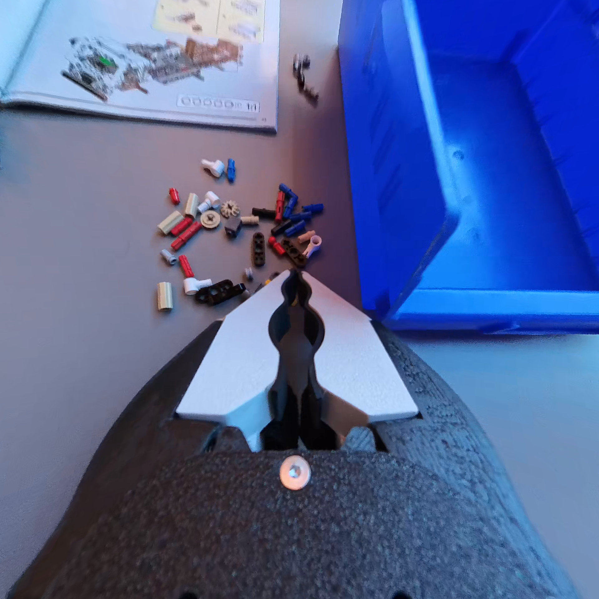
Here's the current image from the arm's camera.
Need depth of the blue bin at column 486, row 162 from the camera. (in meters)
0.213

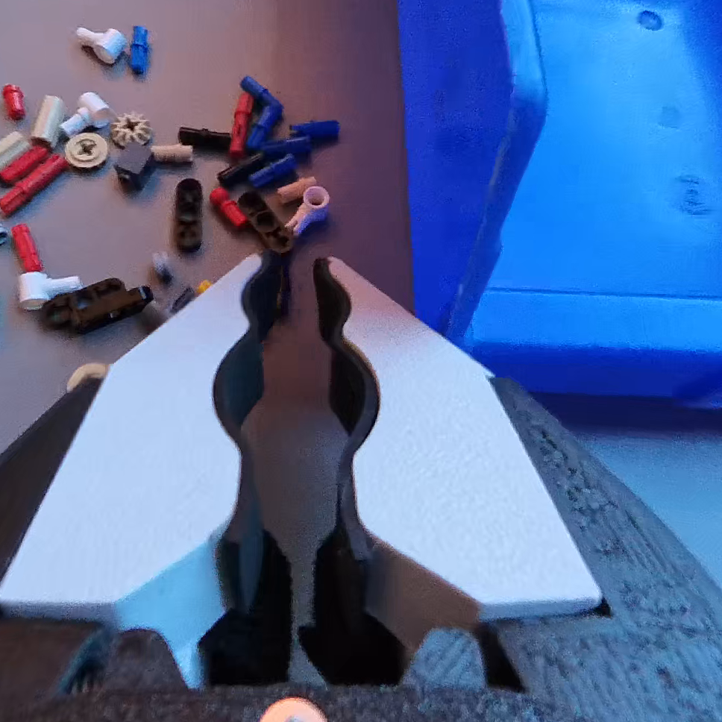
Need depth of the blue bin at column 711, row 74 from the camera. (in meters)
0.225

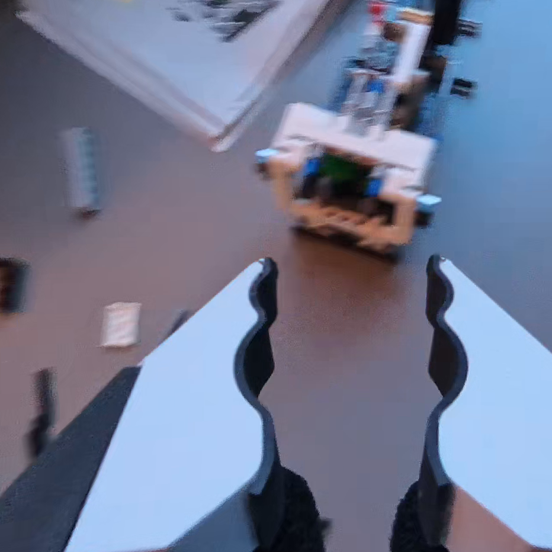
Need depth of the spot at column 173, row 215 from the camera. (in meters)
0.306

